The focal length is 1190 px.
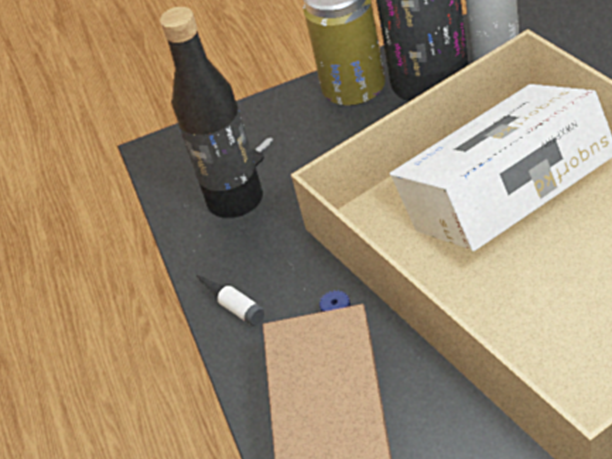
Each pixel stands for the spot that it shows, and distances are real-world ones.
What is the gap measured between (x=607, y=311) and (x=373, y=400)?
0.230 metres

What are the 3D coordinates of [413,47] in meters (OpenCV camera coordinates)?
(0.111, -0.189, 1.226)

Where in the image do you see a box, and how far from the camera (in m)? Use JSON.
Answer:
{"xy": [505, 164], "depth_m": 1.056}

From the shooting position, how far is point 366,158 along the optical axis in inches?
46.20

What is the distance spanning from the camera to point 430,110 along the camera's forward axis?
1190 mm

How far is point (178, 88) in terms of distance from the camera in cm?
111.1

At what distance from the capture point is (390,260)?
1.031 meters

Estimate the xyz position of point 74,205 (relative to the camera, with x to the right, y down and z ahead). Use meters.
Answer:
(-0.478, -0.050, 2.471)

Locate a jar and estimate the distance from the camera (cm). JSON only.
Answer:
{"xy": [344, 37], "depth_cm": 122.8}

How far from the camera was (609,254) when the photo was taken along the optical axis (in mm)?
1082

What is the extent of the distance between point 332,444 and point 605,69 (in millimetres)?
554

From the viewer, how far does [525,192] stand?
1.071 meters

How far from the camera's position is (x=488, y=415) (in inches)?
39.02

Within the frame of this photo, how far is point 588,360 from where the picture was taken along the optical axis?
1006 millimetres

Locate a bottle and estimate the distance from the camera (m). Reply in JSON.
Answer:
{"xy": [209, 122], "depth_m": 1.122}

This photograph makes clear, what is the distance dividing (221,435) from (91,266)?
516mm
